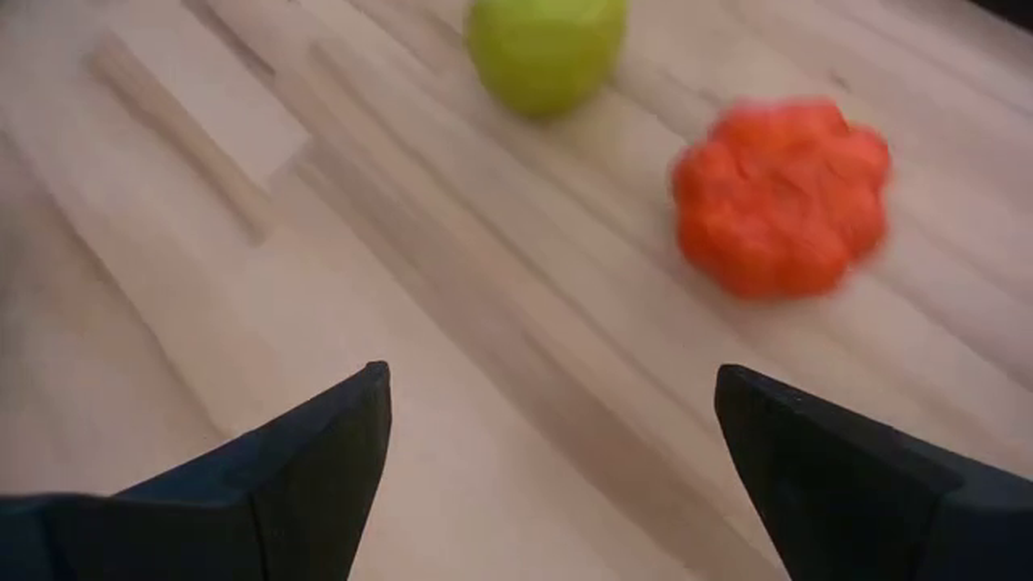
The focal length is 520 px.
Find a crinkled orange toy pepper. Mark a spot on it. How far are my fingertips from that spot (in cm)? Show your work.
Where the fingertips would meet: at (562, 384), depth ≈ 10.9 cm
Crinkled orange toy pepper: at (780, 183), depth ≈ 17.7 cm
Forward = object depth - fingertip depth = 17.7 - 10.9 = 6.8 cm
Right of the fingertips ≈ 8.1 cm
Down from the fingertips ≈ -5.6 cm
Straight-line distance = sqrt(forward^2 + right^2 + down^2) = sqrt(6.8^2 + 8.1^2 + (-5.6)^2) = 12.0 cm
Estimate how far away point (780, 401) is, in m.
0.085
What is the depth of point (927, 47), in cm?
23.9
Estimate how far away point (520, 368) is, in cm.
23.3
